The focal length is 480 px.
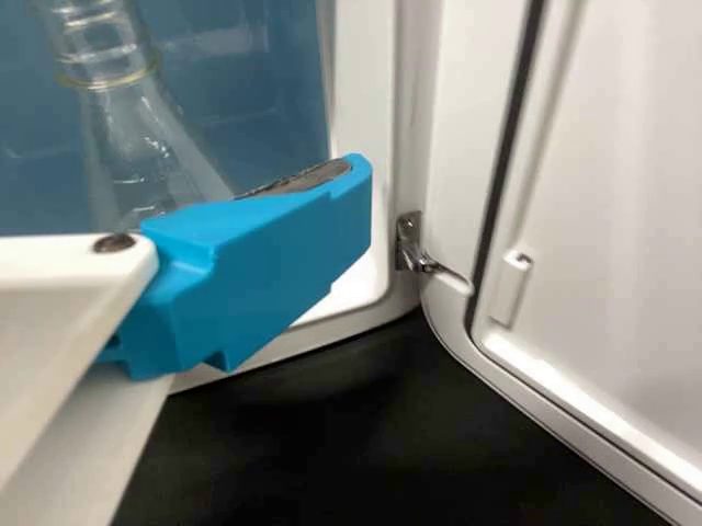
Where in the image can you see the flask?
(122, 132)

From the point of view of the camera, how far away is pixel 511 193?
6.21 inches

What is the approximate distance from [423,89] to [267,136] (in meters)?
0.21

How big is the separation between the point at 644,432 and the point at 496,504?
2.55 inches

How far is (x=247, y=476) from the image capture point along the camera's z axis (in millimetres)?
212

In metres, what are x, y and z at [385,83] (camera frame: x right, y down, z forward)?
(0.014, -0.064, 0.170)

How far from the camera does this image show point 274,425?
0.748 feet

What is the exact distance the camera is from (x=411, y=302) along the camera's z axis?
25.3 centimetres

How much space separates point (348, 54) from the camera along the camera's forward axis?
0.647ft

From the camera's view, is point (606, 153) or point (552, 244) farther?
point (552, 244)

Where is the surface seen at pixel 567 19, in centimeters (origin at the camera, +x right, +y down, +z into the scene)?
(5.5, -6.1, 12.1)

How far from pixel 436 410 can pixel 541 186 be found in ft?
0.40

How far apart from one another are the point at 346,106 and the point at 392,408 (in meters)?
0.14

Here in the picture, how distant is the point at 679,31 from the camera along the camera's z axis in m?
0.11

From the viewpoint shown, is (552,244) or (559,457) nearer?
(552,244)

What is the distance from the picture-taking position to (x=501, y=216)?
16.6cm

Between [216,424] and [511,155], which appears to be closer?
[511,155]

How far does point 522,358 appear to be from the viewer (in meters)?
0.20
